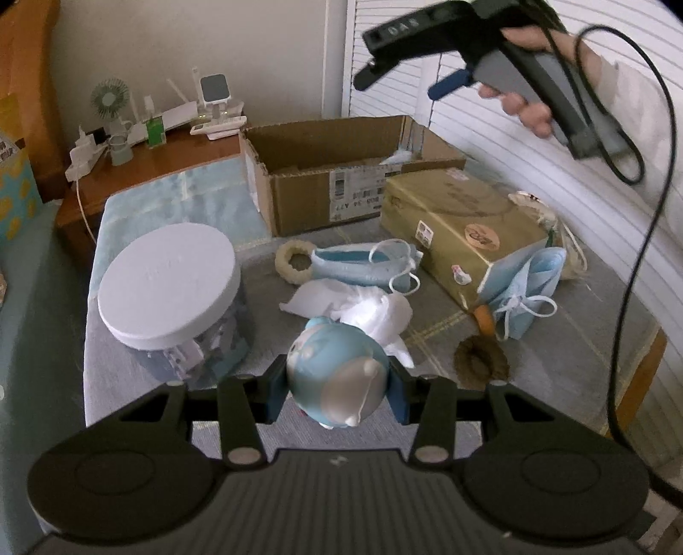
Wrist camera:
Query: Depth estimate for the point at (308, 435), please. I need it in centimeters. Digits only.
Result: 18.0
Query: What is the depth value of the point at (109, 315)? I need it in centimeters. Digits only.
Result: 14.9
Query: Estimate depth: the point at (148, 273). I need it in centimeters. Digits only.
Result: 17.2
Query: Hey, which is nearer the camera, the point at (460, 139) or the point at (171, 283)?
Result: point at (171, 283)
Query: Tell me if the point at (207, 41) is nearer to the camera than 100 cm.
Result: Yep
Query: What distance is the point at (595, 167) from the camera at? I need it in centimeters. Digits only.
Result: 29.3
